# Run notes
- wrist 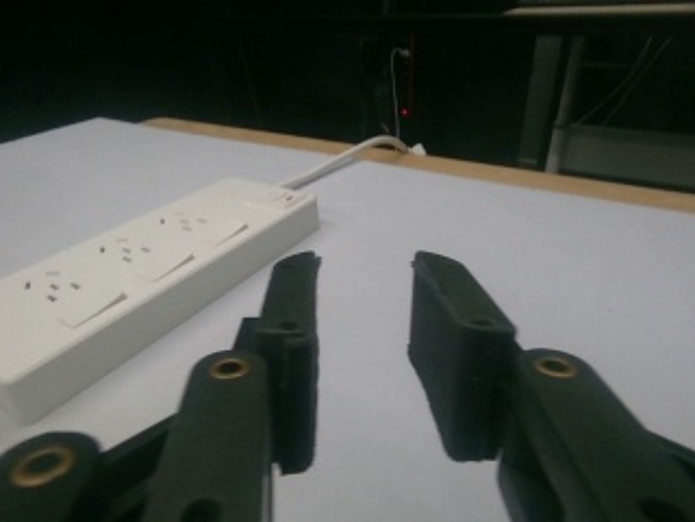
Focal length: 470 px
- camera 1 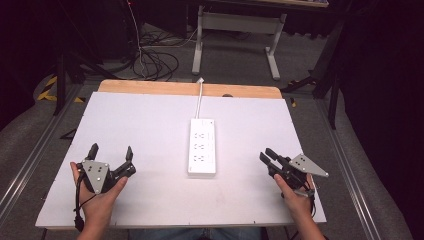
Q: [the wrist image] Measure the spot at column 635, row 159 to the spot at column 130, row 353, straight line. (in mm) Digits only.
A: 1727
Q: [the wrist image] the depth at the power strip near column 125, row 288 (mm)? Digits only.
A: 234
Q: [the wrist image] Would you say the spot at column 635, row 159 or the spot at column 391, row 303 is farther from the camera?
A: spot at column 635, row 159
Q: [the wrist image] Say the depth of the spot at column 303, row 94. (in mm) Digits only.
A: 1694
